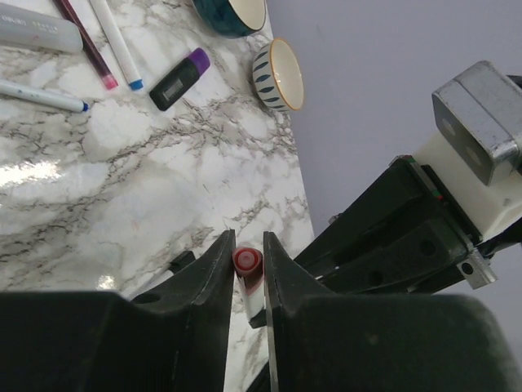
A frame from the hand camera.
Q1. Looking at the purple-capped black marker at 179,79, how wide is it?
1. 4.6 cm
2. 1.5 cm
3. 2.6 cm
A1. 3.

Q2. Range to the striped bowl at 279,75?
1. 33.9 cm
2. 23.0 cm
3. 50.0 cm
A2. 3.

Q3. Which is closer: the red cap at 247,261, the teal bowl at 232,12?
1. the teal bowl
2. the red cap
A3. 2.

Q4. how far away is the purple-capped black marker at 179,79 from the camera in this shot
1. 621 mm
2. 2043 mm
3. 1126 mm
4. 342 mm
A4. 4.

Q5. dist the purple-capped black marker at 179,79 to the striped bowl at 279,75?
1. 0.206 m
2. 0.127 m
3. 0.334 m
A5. 1.

